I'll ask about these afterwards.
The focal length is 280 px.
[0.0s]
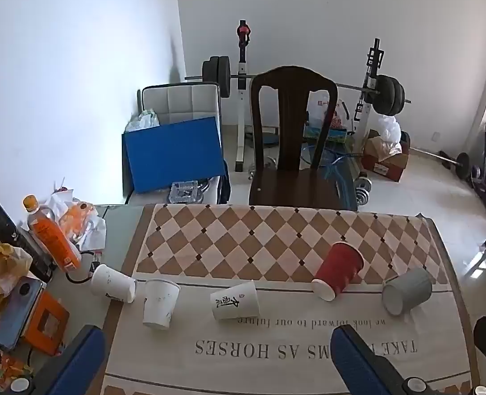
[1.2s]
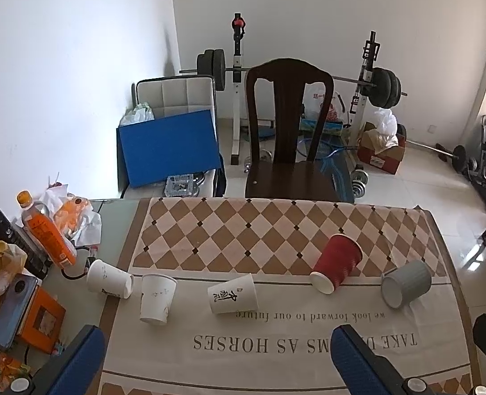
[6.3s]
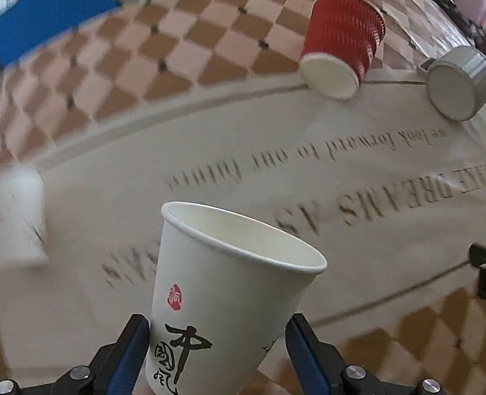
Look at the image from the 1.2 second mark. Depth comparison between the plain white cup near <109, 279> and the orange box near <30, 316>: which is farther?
plain white cup
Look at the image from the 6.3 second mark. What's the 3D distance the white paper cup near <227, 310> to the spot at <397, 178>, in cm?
24.2
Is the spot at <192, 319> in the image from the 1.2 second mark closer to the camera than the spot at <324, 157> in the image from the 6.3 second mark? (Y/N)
N
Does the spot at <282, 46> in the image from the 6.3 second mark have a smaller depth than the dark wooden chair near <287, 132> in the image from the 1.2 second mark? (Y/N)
Y
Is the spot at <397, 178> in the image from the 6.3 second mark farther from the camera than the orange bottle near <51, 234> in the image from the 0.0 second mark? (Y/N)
N
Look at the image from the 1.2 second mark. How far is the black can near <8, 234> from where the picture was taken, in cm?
42.6
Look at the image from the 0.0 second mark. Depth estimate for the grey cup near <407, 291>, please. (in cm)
47.9
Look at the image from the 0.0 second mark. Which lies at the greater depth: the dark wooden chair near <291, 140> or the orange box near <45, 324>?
dark wooden chair
